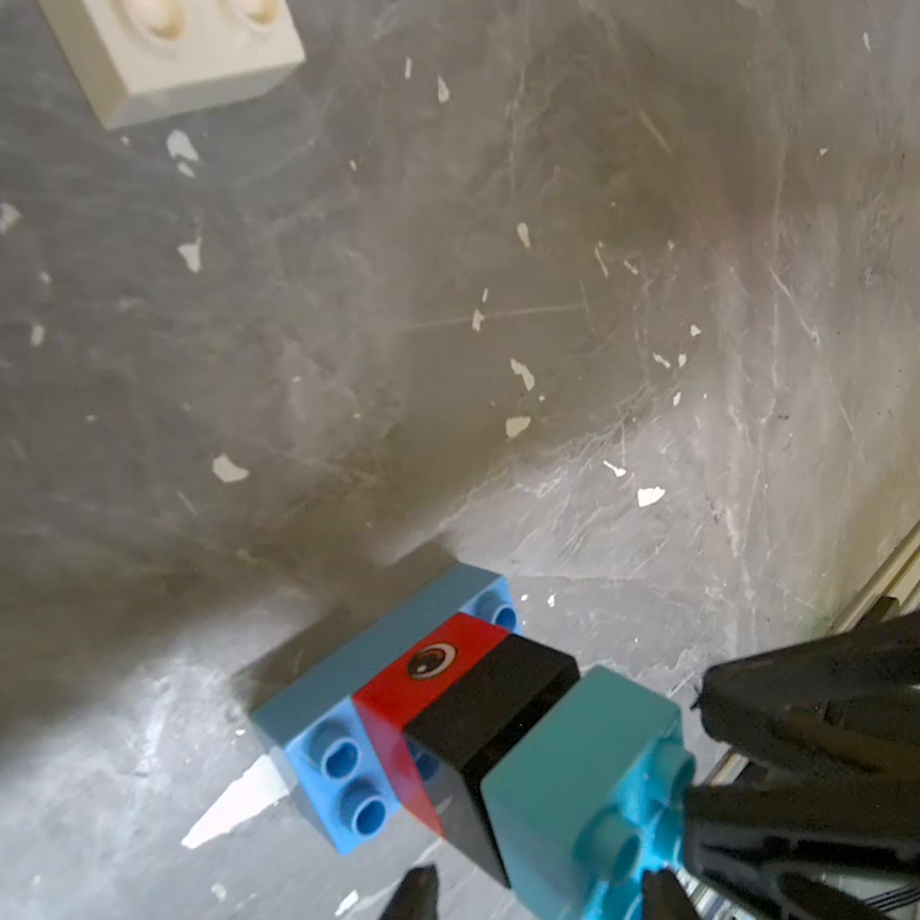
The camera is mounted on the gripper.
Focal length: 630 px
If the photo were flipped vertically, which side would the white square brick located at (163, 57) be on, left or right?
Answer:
left
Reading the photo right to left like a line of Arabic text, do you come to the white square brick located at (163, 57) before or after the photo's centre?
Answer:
after
